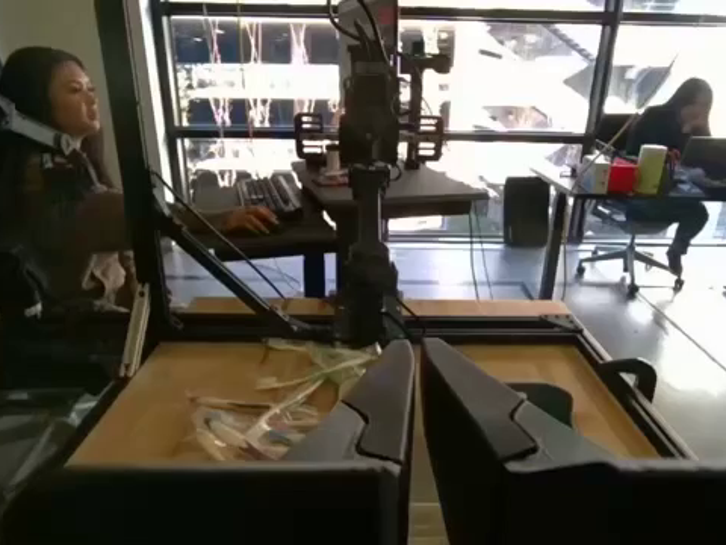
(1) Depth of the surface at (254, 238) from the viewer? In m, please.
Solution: 1.169 m, roughly.
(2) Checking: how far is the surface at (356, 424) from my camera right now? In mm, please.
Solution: The camera is 67 mm from the surface at (356, 424).
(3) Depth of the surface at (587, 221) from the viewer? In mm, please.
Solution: That's 3479 mm.
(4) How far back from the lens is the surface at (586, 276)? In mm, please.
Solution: Roughly 3236 mm from the viewpoint.
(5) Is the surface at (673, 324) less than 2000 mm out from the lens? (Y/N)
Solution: N
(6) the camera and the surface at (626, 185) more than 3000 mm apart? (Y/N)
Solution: N
